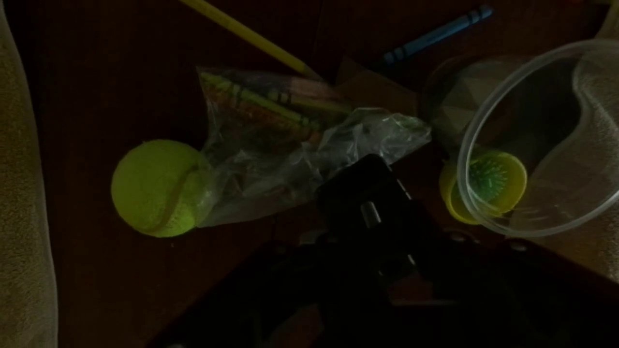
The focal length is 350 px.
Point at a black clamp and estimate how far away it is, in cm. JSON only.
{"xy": [369, 193], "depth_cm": 18.8}
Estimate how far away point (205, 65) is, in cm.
23.3
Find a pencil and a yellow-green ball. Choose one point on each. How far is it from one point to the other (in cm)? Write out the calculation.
Pencil: pixel (241, 34), depth ≈ 22.7 cm
Yellow-green ball: pixel (154, 189), depth ≈ 20.9 cm
Gap in the image plane ≈ 10.9 cm
Depth gap = 22.7 - 20.9 = 1.8 cm
Total distance = sqrt(gap in the image plane^2 + depth gap^2) = sqrt(10.9^2 + 1.8^2) = 11.0 cm
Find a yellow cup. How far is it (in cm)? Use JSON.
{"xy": [517, 181], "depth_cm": 25.8}
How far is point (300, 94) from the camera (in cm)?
22.6
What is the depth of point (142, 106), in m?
0.243
